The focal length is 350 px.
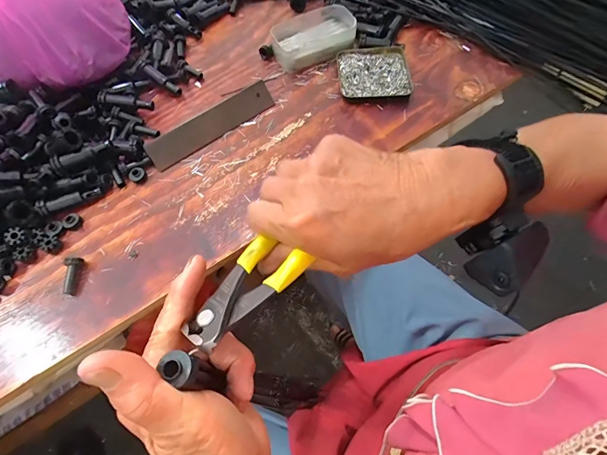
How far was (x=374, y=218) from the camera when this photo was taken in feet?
0.653

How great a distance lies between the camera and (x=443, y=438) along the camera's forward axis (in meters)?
0.245

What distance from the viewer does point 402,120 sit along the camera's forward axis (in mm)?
455

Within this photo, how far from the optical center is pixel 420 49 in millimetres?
512

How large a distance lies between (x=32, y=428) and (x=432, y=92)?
125.7cm

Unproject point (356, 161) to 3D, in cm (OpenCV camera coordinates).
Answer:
(3.2, -4.0, 21.3)

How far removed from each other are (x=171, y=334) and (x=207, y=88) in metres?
0.400

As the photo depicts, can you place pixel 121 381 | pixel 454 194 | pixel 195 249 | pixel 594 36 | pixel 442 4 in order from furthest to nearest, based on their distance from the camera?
1. pixel 442 4
2. pixel 594 36
3. pixel 195 249
4. pixel 454 194
5. pixel 121 381

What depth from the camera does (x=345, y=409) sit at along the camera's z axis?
52.3cm

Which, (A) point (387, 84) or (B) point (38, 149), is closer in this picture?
(B) point (38, 149)

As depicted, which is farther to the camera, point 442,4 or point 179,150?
point 442,4

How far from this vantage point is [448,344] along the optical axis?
0.443 meters

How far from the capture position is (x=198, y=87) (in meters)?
0.499

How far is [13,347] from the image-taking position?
0.347 meters

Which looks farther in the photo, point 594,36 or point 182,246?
point 594,36

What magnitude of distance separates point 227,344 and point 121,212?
27.0cm

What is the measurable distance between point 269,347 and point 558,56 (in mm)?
887

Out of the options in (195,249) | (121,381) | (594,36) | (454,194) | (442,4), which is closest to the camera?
(121,381)

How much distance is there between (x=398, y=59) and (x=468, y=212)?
0.365 metres

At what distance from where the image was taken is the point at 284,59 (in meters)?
0.487

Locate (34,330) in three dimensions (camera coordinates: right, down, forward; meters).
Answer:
(-0.271, 0.104, 0.356)

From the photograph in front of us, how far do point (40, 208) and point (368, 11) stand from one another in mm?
511

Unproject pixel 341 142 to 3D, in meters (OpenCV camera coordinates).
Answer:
(0.024, -0.052, 0.218)
